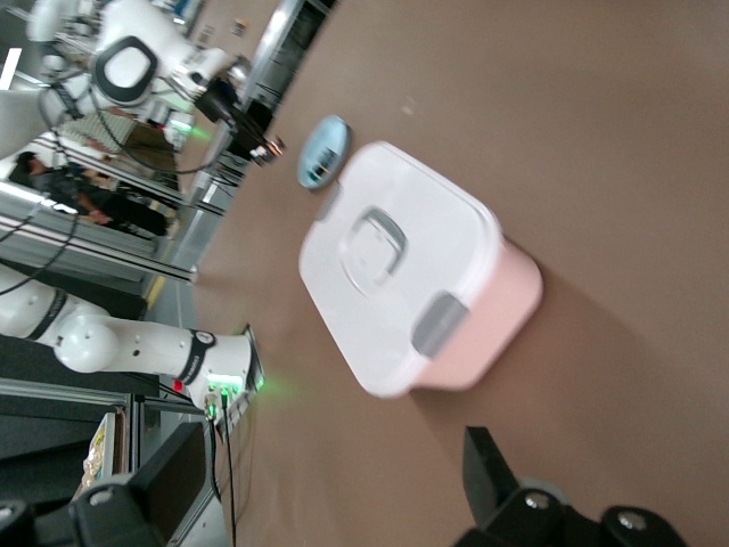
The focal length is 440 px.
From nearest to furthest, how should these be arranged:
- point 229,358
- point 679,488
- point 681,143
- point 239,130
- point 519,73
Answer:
1. point 679,488
2. point 681,143
3. point 519,73
4. point 239,130
5. point 229,358

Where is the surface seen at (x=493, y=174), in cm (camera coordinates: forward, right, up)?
(63.8, 18.4, 14.6)

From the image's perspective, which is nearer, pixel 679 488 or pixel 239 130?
pixel 679 488

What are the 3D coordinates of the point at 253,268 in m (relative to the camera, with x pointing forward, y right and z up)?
(1.188, -0.307, 0.019)

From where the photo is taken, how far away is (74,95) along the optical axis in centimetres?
77.3

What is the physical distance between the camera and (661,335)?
0.417 m

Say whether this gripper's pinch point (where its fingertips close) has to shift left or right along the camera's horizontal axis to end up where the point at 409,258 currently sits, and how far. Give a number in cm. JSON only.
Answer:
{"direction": "right", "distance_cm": 5.7}

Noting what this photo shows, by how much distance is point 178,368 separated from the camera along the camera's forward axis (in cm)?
95.3

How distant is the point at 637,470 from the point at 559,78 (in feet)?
1.615

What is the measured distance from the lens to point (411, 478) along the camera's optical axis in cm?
58.5

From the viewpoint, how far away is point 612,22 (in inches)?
22.12

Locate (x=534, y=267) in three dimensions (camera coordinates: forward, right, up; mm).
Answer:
(491, 187, 9)

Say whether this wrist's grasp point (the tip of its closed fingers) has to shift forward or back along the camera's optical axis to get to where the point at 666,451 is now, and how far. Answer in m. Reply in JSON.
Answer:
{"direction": "forward", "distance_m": 0.225}

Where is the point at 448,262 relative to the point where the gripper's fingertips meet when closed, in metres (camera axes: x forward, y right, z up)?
(0.268, 0.090, 0.072)

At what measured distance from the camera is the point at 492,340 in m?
0.486

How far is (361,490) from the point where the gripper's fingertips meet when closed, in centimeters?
54.7

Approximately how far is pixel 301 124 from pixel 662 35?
911mm

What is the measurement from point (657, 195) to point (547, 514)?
18.28 inches

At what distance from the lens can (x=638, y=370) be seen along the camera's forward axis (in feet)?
1.391

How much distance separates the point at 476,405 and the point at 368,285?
0.201 metres

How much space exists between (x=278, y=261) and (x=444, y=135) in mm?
524

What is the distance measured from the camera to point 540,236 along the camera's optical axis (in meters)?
0.548

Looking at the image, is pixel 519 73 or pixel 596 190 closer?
pixel 596 190

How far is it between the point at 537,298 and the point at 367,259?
0.661 ft

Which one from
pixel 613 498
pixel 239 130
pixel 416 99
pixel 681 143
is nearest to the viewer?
pixel 613 498

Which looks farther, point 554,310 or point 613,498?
point 554,310

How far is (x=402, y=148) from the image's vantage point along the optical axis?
0.834 meters
